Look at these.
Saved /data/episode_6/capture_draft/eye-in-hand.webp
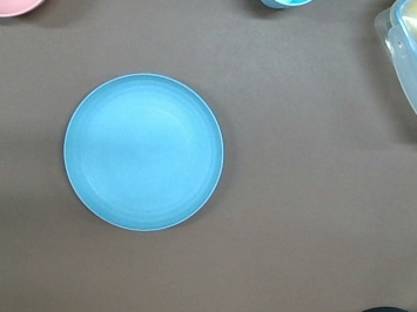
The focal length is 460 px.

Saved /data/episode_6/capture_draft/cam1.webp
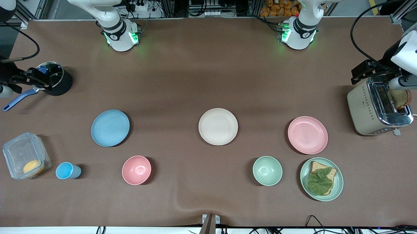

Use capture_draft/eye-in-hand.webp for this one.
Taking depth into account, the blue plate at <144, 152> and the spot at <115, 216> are 3.6 in apart.
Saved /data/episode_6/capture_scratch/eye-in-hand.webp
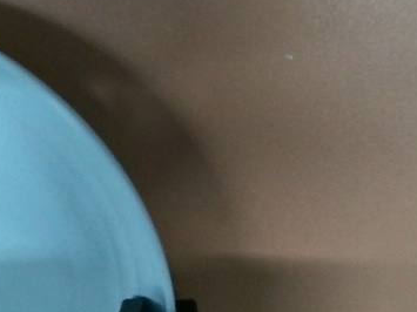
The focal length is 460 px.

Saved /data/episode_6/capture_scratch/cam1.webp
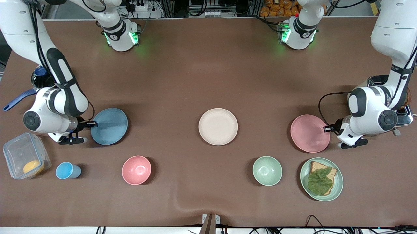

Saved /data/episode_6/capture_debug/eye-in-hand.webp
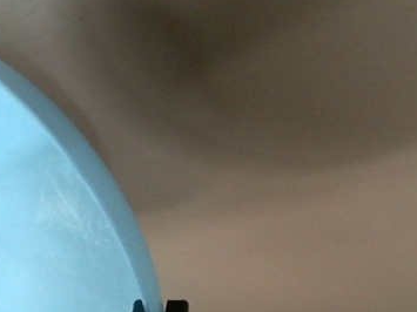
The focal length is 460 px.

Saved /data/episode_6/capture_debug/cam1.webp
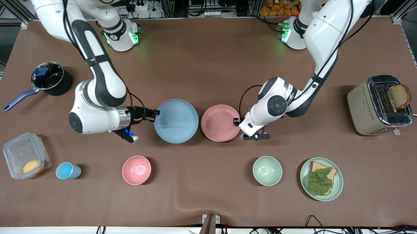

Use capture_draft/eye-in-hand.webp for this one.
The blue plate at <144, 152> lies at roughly 23.1 in from the camera.
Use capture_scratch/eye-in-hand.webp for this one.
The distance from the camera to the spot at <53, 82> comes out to 5.2 in.
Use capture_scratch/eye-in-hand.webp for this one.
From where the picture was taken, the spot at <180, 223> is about 5.8 in away.
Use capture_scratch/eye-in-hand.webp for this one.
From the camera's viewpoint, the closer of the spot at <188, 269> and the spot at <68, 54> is the spot at <68, 54>.
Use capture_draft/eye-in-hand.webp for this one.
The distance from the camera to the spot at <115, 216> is 23.1 in.
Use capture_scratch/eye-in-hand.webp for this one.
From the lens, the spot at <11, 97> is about 5.1 in away.
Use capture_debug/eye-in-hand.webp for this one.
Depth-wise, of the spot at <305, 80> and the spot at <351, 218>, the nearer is the spot at <305, 80>.
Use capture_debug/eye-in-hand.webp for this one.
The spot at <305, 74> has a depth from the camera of 10.1 in.
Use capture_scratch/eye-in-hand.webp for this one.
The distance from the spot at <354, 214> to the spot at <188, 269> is 2.2 in.
